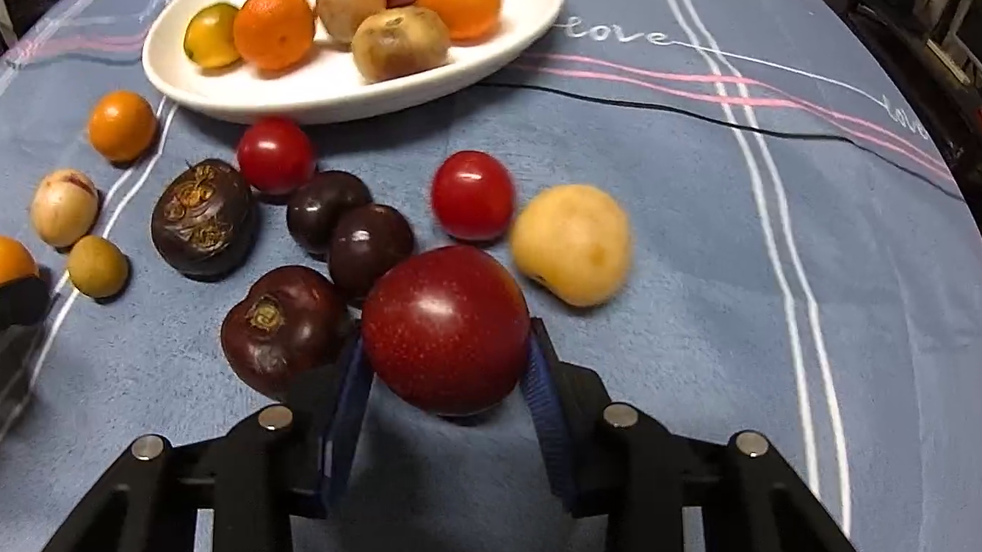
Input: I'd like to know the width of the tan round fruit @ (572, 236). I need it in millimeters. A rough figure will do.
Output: 37 millimetres
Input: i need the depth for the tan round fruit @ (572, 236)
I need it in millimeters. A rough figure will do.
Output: 127 millimetres
